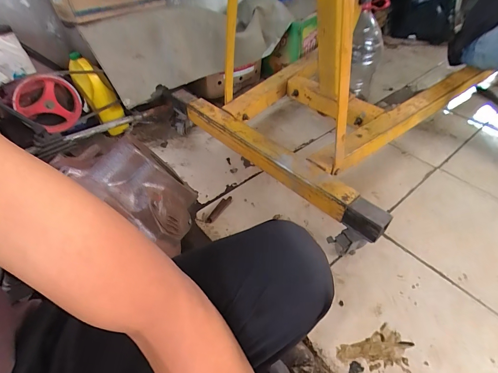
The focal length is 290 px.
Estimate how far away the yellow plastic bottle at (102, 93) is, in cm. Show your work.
Edges: (70, 53), (124, 131)
True size ~ 36.5 cm
Size in pixels = sqrt((124 - 70)**2 + (131 - 53)**2) = 95 px
Distance = focal length * true size / size in pixels = 290 * 36.5 / 95 = 111.4 cm
